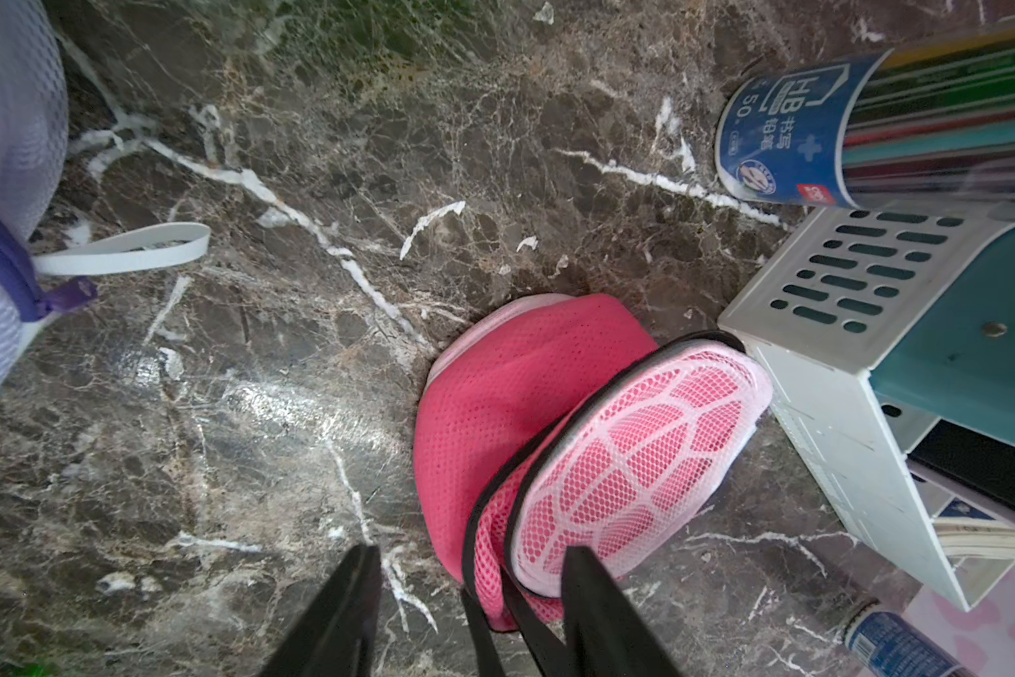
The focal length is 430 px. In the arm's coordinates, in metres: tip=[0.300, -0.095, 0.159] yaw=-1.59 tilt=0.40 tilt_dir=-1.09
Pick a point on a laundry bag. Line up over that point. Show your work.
Laundry bag: at (585, 433)
Where the gripper would land: (374, 348)
Gap right in the image ~ 0.064 m
Gap up in the image ~ -0.009 m
Image right, in the arm's axes = (cos(yaw), sin(yaw)) = (cos(-1.59), sin(-1.59)) = (-0.019, -1.000)
Image up, in the arm's axes = (-sin(yaw), cos(yaw)) = (1.000, -0.019)
Move = gap right * image right + gap up * image up = 0.064 * (-0.019, -1.000) + (-0.009) * (1.000, -0.019) = (-0.010, -0.064) m
New position = tip + move = (0.300, -0.095) + (-0.010, -0.064) = (0.290, -0.159) m
Length of the move = sqrt((-0.010)**2 + (-0.064)**2) = 0.065 m
Lined up to begin with (within 0.02 m)? 0.065 >= 0.02, so no
